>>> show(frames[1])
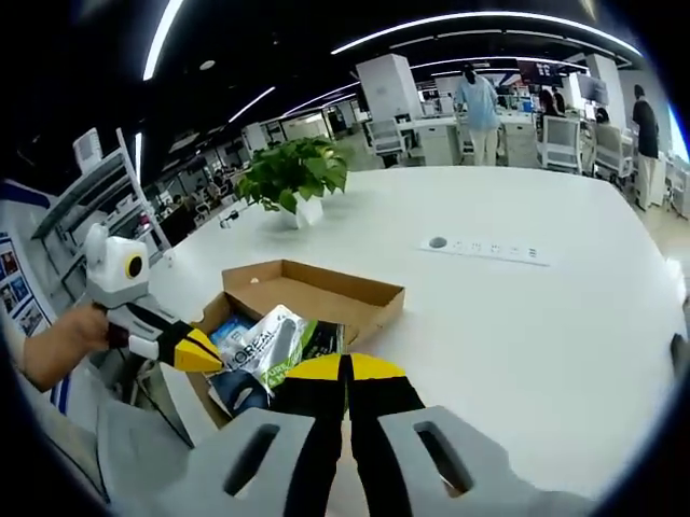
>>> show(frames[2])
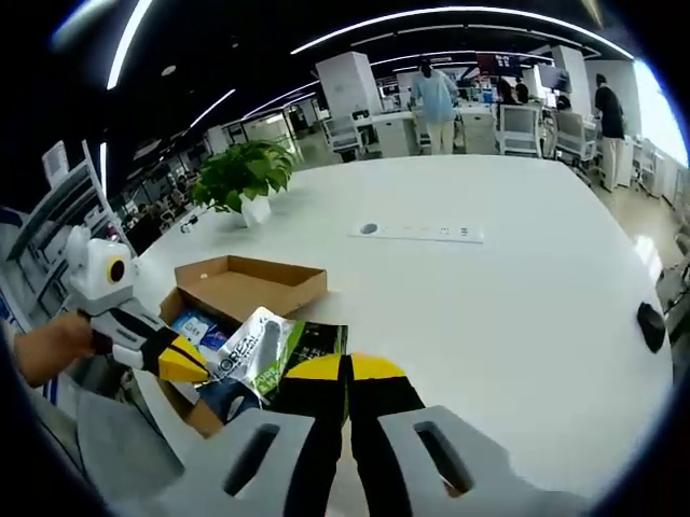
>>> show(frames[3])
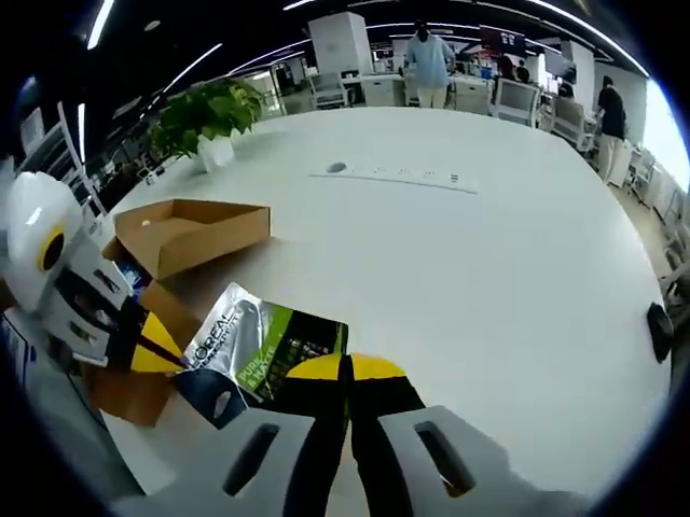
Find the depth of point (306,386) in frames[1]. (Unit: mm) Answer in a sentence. It's roughly 74 mm from the lens.
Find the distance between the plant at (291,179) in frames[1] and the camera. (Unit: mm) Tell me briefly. Looks like 624 mm.
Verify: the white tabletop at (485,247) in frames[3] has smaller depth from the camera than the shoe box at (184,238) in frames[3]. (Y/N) N
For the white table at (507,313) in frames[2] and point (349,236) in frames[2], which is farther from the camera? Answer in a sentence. The more distant is point (349,236) in frames[2].
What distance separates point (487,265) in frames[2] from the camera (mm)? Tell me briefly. 329 mm from the camera.
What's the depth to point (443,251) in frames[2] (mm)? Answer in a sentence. It's about 389 mm away.
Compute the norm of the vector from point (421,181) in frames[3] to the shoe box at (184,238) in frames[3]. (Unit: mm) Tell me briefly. Roughly 321 mm in a straight line.
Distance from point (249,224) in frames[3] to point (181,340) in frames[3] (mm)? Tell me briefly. Best guess: 146 mm.
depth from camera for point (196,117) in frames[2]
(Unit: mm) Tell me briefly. Depth: 4187 mm.
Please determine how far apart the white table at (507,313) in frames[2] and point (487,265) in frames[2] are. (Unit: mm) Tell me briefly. About 102 mm apart.
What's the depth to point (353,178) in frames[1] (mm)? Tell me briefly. About 1082 mm.
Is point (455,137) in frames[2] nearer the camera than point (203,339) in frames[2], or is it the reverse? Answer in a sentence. Point (203,339) in frames[2] is the nearer one.
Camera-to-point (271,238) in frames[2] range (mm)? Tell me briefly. Around 628 mm.
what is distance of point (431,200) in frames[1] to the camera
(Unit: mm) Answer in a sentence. Point (431,200) in frames[1] sits about 634 mm away.
